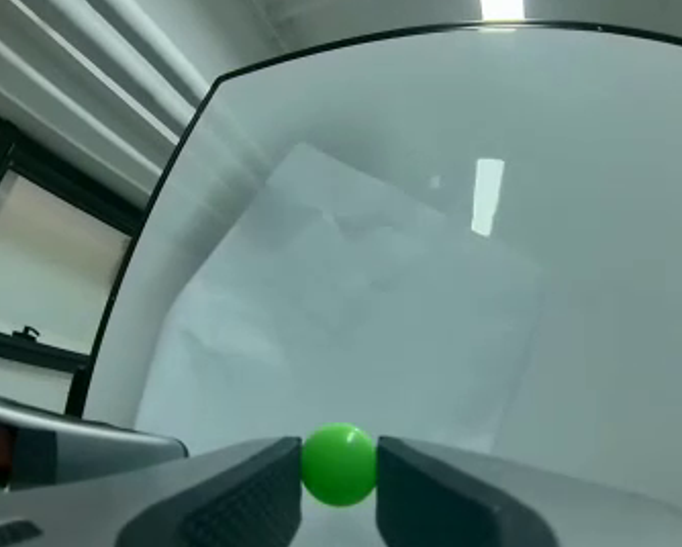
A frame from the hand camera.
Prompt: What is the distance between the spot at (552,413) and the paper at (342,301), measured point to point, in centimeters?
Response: Looks like 18.0 centimeters.

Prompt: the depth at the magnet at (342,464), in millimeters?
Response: 103 millimeters.

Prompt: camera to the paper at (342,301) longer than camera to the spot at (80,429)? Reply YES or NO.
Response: YES.

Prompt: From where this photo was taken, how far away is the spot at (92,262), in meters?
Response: 1.380 meters or so.

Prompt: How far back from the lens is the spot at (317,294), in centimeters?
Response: Around 26.8 centimeters.

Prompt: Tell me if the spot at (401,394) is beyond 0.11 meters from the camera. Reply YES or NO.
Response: YES.

